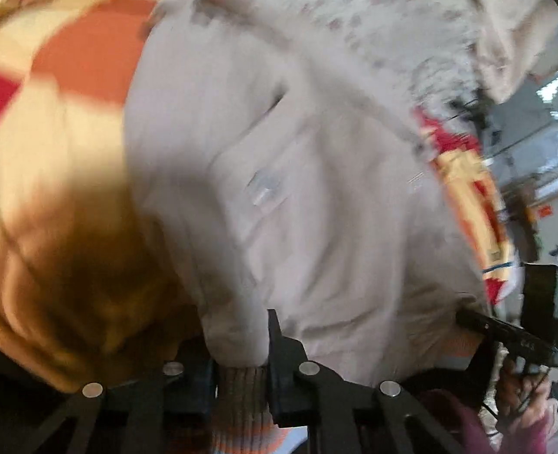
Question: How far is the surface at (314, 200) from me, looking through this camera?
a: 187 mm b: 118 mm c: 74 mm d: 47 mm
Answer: a

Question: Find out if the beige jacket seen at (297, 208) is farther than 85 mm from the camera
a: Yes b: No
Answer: a

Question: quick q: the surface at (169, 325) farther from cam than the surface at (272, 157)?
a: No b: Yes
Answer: a

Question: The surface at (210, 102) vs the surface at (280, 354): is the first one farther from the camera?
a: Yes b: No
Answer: a

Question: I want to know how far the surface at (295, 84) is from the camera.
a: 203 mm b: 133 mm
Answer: a

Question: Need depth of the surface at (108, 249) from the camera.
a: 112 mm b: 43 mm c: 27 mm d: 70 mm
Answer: a

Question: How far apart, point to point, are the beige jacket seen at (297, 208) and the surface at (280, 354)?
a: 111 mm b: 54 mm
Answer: a

